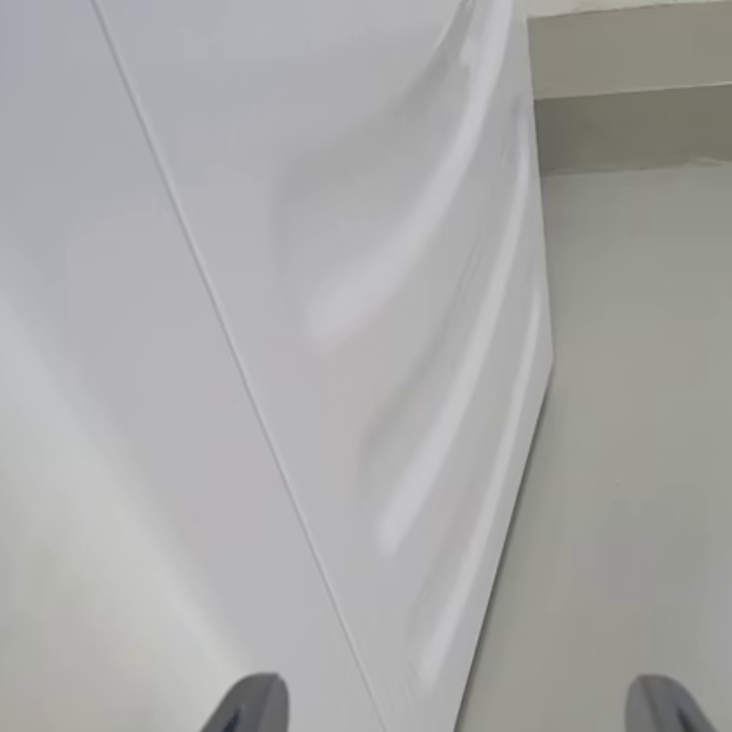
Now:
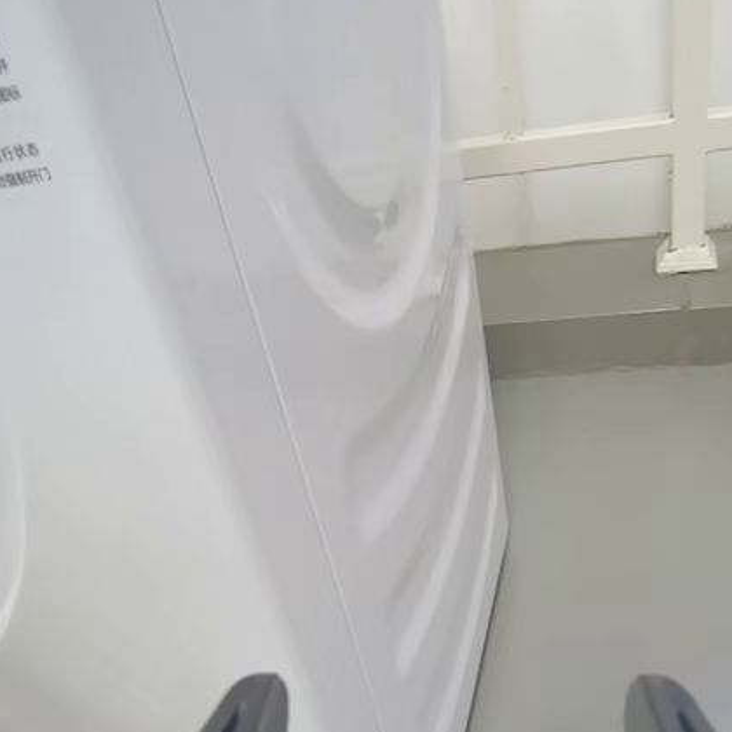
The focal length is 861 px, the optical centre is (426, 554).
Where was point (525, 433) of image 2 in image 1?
[576, 243]
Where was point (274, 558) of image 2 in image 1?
[106, 359]
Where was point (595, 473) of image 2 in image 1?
[663, 294]
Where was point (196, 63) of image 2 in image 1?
out of view
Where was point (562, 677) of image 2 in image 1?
[610, 553]
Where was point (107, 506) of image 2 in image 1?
out of view
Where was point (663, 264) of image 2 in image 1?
out of view
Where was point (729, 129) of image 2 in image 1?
out of view
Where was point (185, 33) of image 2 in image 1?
out of view
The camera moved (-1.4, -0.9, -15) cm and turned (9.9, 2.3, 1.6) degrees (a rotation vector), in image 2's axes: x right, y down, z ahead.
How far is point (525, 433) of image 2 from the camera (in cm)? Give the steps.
Same point in image 1: (576, 243)
Lens distortion: small
With the camera's turn undone = (576, 243) rotated by (-9.9, -2.3, -1.6) degrees = (528, 401)
Shift in y = 401 - 433 = -32 px
Pixels from centre = 401 - 554 = -153 px
Depth = (focal length × move down - pixels from centre × move ahead) / shift = (861 × (-0.9) - (-153) × (-15)) / (-32) = (-774.9 - 2295) / (-32) = -3069.9 / (-32) = 95.9 cm
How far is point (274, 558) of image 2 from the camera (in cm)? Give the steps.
Same point in image 1: (106, 359)
Lens distortion: small
With the camera's turn undone = (106, 359) rotated by (-9.9, -2.3, -1.6) degrees = (71, 518)
Shift in x = 71 - 274 = -203 px
Pixels from centre = 71 - 426 = -355 px
Depth = (focal length × move right - pixels from centre × move ahead) / shift = (861 × (-1.4) - (-355) × (-15)) / (-203) = (-1205.4 - 5325) / (-203) = -6530.4 / (-203) = 32.2 cm
